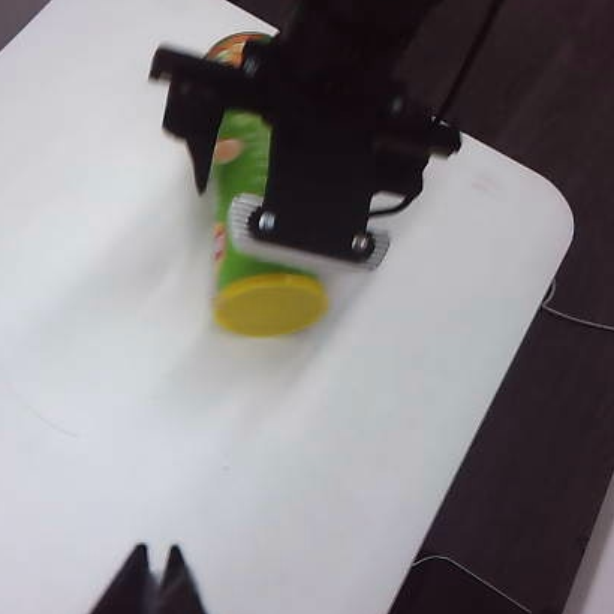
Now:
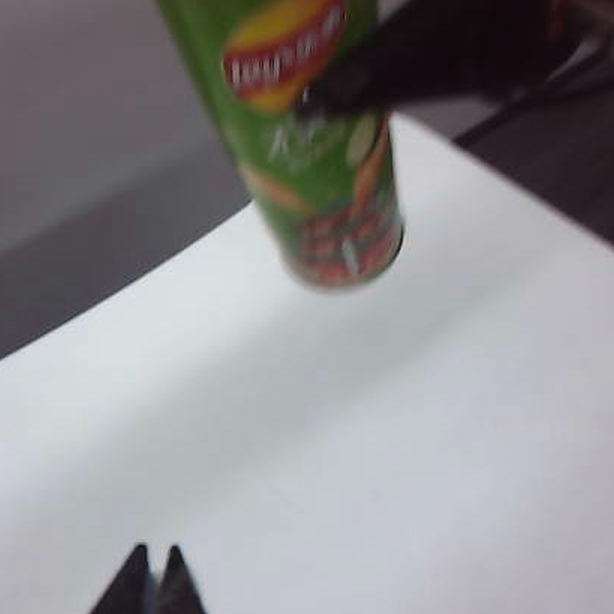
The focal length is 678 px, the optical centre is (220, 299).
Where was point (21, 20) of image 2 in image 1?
out of view
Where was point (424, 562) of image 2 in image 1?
[210, 459]
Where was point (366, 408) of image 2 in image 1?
[133, 305]
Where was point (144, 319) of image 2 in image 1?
out of view
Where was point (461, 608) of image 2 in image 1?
[252, 498]
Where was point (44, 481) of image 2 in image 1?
out of view
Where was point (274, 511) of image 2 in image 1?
[40, 444]
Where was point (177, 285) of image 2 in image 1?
out of view
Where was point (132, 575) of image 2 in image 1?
on the gripper
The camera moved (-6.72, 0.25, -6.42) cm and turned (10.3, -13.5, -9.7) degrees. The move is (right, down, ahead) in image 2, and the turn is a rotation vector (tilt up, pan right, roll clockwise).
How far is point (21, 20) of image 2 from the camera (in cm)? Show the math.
In image 1: out of view, so can't triangulate
Depth by eye: about 72.5 cm
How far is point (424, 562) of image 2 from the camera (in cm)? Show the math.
In image 1: (210, 459)
Lens distortion: small
Without the rotation = (210, 459) rotated by (-10.3, 13.5, 9.7) degrees = (336, 609)
Disparity in x = 336 - 424 = -88 px
Pixels from centre = 336 - 220 = 116 px
Depth = (focal length * move right - pixels from centre * move ahead) / disparity = (678 * (-6.72) - 116 * (-6.42)) / (-88) = (-4556.16 - (-744.72)) / (-88) = -3811.44 / (-88) = 43.3 cm
